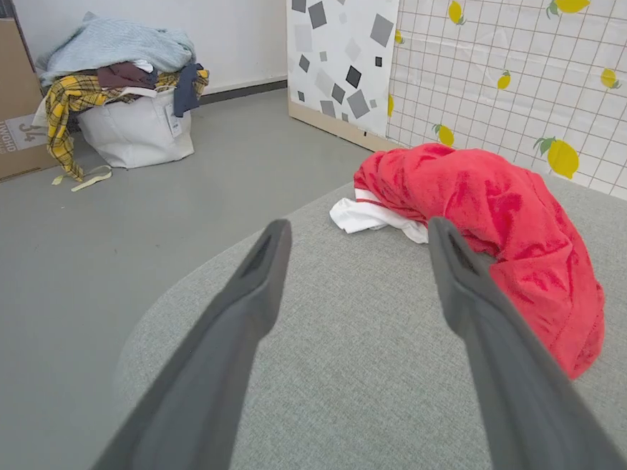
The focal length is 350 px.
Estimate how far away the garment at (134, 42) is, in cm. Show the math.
Real size ≈ 40.7 cm
Edges: (53, 51), (187, 37)
Size in the image = √((187 - 53)² + (51 - 37)²) = 135 px
Depth = focal length × real size / size in the image = 350 × 40.7 / 135 = 105.5 cm
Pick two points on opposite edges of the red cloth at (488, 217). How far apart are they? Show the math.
Real size ≈ 20.2 cm
Edges: (411, 149), (603, 319)
Size in the image = √((603 - 411)² + (319 - 149)²) = 256 px
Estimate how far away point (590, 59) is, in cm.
81.3
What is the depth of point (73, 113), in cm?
111.2
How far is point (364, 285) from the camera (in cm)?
29.1
